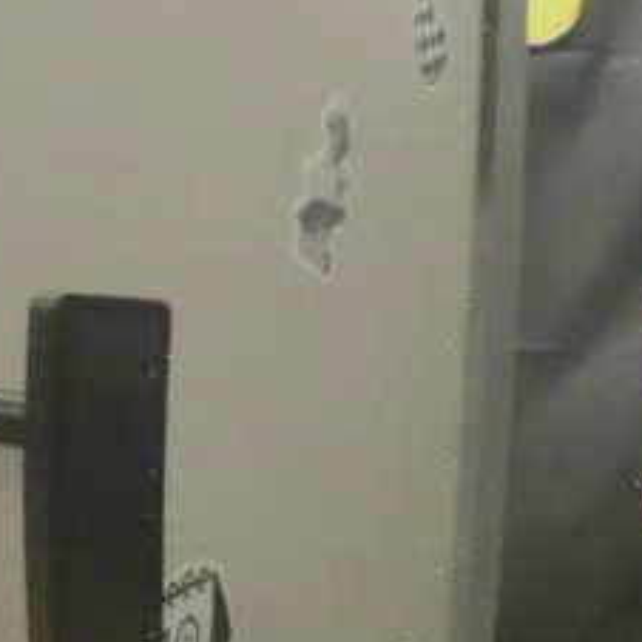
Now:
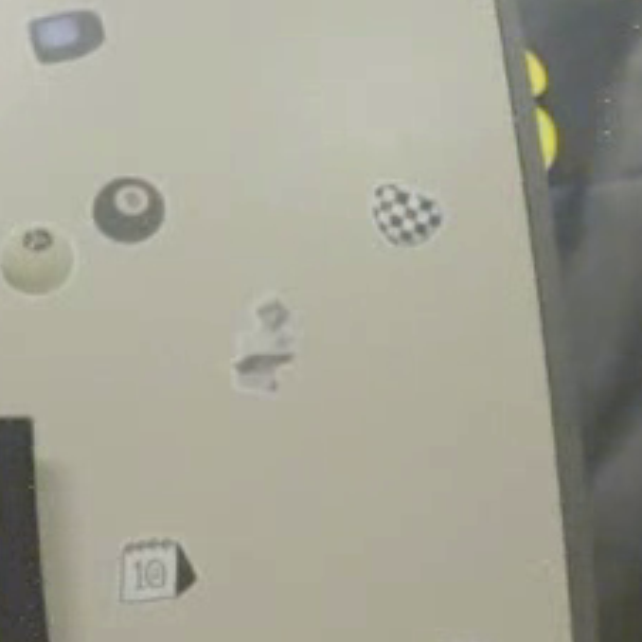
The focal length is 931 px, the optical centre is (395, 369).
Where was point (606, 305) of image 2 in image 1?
[607, 190]
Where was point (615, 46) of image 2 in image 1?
out of view
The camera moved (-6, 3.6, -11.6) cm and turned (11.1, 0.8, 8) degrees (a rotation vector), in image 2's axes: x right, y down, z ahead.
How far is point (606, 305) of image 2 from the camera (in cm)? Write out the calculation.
Match in image 1: (607, 190)
Lens distortion: too large to triangulate
Depth ≈ 108.6 cm
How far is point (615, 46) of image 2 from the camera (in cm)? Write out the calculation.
Match in image 1: out of view, so can't triangulate
Depth ≈ 115.6 cm
